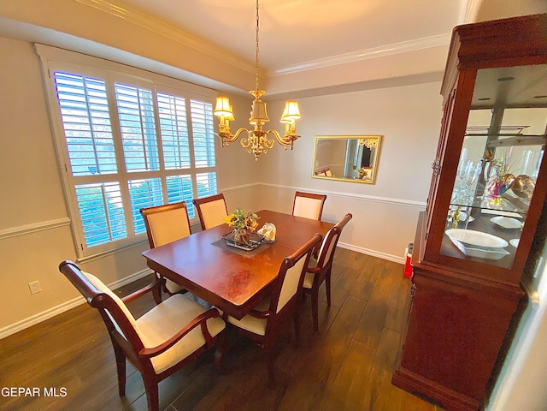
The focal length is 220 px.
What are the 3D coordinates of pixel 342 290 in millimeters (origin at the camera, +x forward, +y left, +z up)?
(2496, -781, -966)

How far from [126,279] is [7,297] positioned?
2.97 feet

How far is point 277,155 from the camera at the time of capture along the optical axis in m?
4.04

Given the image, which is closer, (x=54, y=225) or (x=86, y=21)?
(x=86, y=21)

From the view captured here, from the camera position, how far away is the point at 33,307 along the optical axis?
6.55 feet

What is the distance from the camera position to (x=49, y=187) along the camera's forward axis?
1.98 m

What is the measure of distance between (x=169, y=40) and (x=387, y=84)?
8.30ft

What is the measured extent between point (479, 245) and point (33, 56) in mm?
3538

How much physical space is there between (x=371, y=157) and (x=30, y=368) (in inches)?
156

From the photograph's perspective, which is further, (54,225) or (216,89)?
(216,89)

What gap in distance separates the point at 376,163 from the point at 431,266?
2.13 m

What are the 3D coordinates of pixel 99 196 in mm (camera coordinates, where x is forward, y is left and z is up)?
(2252, 1782, 92)

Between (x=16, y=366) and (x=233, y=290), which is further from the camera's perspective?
(x=16, y=366)

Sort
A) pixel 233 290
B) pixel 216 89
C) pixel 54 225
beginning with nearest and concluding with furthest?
pixel 233 290, pixel 54 225, pixel 216 89

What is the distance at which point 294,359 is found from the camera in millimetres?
1667

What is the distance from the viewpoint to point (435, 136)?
268cm

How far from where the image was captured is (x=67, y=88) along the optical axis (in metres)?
1.95

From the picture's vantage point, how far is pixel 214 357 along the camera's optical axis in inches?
58.5

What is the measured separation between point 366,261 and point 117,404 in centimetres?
296

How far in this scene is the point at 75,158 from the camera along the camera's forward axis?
206 cm

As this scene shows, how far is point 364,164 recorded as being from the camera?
10.5 feet

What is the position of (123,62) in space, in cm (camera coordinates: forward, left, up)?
(222, 151, 144)

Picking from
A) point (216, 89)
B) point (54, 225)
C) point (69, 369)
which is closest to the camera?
point (69, 369)
